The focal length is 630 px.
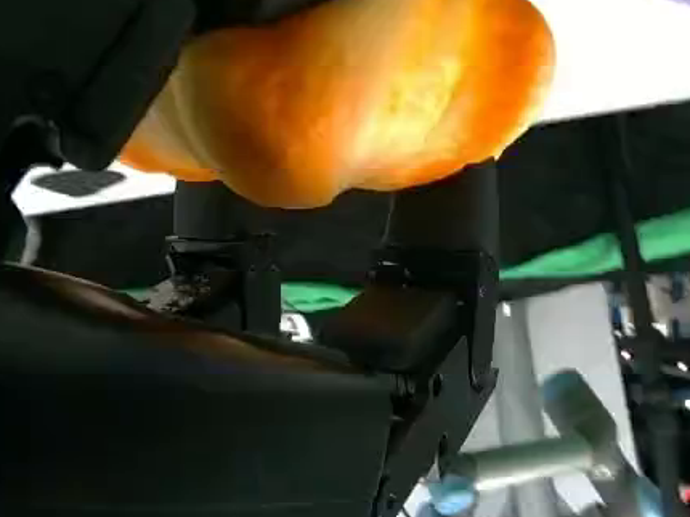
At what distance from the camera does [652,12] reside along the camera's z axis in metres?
0.264

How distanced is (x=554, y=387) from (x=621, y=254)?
644 mm

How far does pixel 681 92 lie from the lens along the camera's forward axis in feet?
1.306

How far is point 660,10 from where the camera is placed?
0.263 metres

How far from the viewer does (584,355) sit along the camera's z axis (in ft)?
6.025

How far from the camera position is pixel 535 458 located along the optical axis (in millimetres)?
1213

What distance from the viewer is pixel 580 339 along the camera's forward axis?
6.076 ft

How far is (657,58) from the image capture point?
1.076ft

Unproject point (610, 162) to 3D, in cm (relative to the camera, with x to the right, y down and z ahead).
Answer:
(30.3, -10.9, 69.2)

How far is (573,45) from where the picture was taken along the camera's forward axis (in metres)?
0.294

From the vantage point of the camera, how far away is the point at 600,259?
752 millimetres

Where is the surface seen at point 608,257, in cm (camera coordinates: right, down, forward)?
(32.4, -0.1, 75.1)

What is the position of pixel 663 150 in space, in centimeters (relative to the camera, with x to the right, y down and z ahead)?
(36.6, -12.5, 69.2)
